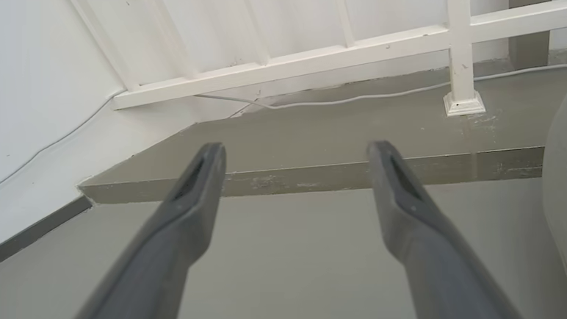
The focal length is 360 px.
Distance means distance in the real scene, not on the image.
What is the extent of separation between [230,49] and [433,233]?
1.06 m

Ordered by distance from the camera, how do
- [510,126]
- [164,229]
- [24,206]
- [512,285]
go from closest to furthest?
[164,229] < [512,285] < [510,126] < [24,206]

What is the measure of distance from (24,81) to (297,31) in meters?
0.70

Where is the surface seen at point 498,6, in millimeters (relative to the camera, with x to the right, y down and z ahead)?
(515, -364, 822)

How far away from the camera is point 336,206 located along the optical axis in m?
0.75

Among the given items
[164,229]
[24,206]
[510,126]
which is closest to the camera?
[164,229]

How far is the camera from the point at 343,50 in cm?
71.3

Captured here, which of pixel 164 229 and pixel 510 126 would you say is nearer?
pixel 164 229

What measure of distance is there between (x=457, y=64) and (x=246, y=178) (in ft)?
1.64

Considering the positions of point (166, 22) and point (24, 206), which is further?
point (24, 206)

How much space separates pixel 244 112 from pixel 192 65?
0.25m

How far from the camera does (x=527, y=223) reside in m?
0.59

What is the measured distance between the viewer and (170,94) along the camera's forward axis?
0.89 m

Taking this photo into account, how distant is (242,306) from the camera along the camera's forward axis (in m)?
0.65

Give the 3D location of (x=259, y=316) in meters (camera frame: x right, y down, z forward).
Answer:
(-0.040, 0.261, 0.627)

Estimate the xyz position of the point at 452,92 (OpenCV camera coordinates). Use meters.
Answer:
(0.349, -0.139, 0.734)

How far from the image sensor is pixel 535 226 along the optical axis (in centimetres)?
58.2

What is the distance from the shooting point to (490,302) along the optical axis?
63mm

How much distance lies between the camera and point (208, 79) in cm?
83.8

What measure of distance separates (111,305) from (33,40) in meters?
0.98

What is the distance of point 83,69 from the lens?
0.89 metres

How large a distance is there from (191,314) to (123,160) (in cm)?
55.8
